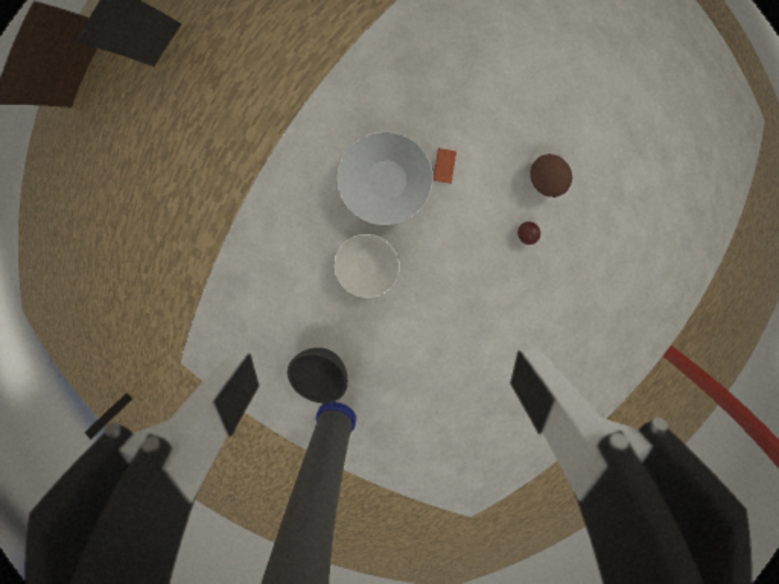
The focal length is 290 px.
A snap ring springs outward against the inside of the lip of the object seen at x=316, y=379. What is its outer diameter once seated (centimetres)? 10.4
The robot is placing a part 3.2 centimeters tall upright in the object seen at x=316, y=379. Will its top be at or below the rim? Yes.
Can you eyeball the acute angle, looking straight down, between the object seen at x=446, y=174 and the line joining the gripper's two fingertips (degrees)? 81
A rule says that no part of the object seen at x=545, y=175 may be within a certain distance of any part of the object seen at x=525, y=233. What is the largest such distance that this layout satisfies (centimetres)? 4.8
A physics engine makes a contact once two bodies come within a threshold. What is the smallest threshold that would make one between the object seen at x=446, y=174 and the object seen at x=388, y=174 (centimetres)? 3.2
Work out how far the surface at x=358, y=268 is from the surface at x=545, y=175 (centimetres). 33.5
